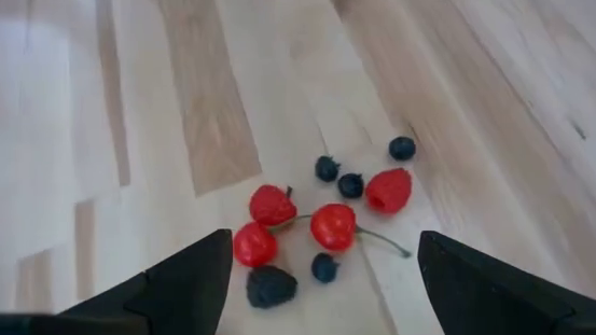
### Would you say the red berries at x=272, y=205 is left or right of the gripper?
From what I can see, left.

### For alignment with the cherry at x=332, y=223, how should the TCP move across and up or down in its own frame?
Shift 9 mm right and 28 mm down.

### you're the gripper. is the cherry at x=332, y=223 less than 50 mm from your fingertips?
no

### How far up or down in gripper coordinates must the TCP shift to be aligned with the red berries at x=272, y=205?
Shift 24 mm down.

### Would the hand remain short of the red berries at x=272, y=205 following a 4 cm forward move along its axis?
yes

